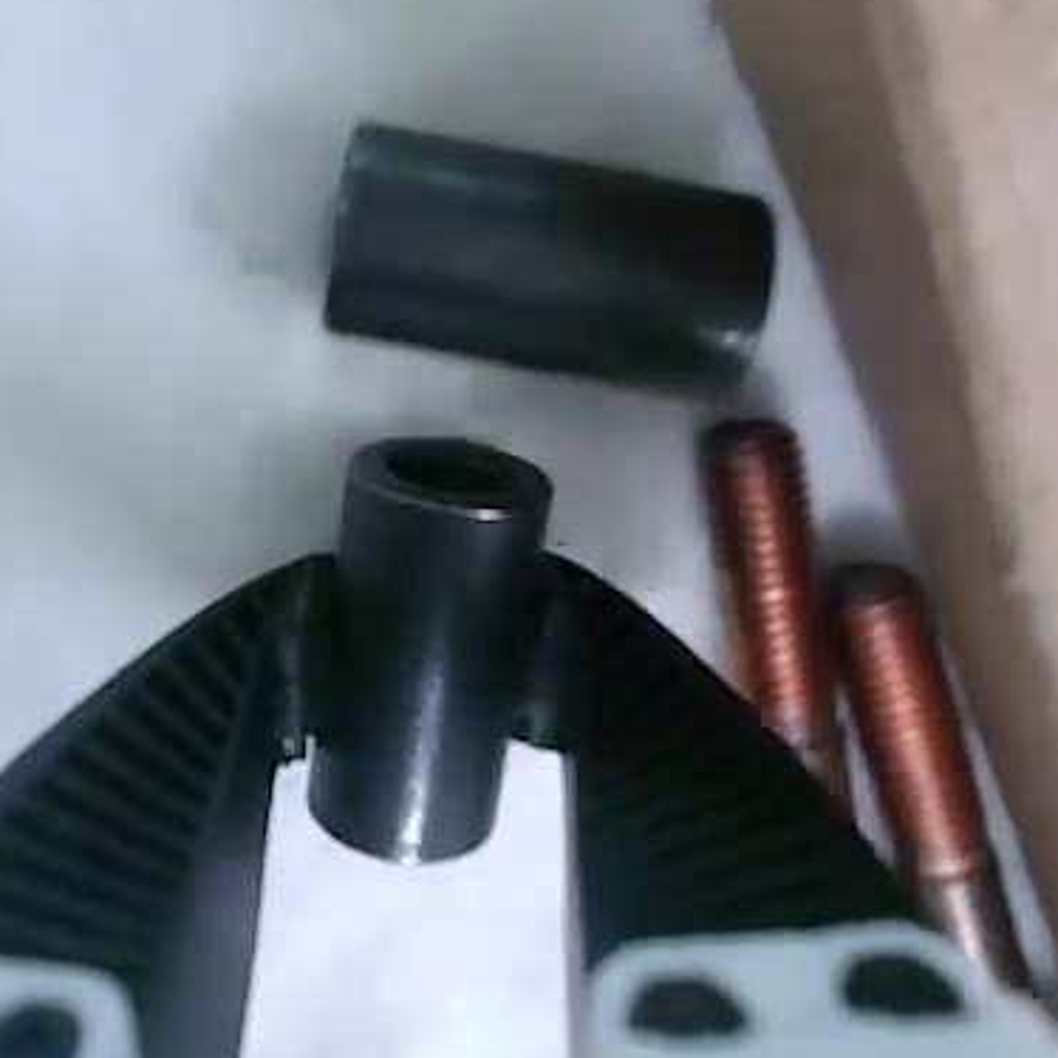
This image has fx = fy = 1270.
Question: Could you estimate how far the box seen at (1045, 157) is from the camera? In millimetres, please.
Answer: Its depth is about 129 millimetres.

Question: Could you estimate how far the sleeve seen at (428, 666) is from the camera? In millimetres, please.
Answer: Its depth is about 118 millimetres.

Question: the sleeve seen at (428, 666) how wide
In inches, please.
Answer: It's about 0.8 inches across.

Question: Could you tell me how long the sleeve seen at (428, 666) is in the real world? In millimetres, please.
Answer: That's around 41 millimetres.

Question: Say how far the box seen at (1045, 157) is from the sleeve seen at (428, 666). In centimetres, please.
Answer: Roughly 8.0 centimetres in a straight line.

